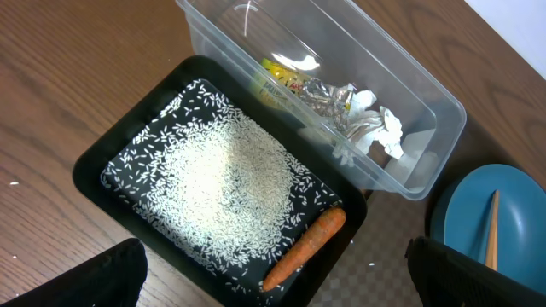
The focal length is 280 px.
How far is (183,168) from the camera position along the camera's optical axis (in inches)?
12.42

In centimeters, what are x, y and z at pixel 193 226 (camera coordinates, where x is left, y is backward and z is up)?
(9.1, -30.9, -8.1)

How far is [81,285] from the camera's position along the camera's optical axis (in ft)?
0.21

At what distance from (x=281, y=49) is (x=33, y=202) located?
1.079ft

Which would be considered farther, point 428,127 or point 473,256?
point 473,256

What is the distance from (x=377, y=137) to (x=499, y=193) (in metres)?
0.23

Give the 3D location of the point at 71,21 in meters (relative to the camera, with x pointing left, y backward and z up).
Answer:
(0.231, -0.311, 0.150)

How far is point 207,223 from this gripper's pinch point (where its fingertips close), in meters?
0.23

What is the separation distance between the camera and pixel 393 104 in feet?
1.20

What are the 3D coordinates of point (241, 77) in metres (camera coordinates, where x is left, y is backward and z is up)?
(0.036, -0.297, 0.082)

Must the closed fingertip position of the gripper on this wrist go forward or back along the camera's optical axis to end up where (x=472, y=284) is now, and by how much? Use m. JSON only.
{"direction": "back", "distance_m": 0.029}

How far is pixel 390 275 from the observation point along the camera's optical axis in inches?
14.11

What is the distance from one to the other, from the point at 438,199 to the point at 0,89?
54.9 cm

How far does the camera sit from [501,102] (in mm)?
461

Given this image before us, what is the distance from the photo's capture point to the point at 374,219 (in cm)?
36.5

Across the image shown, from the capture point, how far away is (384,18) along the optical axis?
42.7 centimetres

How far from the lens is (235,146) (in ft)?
1.10

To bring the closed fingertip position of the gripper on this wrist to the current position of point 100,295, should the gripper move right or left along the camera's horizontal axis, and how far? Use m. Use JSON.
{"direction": "left", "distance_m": 0.045}

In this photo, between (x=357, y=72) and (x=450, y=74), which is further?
(x=450, y=74)

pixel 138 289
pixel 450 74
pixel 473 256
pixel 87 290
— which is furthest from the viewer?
pixel 450 74

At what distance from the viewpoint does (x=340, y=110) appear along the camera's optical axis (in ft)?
1.09

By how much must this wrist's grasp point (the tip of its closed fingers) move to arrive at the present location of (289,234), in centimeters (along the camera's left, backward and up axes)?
(-1.8, -23.8, -6.4)

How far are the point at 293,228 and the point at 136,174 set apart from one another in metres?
0.19

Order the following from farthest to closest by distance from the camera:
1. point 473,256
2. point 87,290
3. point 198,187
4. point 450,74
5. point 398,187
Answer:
point 450,74 > point 473,256 > point 198,187 > point 398,187 > point 87,290

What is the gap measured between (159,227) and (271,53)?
25.3 centimetres

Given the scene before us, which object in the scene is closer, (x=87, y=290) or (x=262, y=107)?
(x=87, y=290)

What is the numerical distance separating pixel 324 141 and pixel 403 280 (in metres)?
0.22
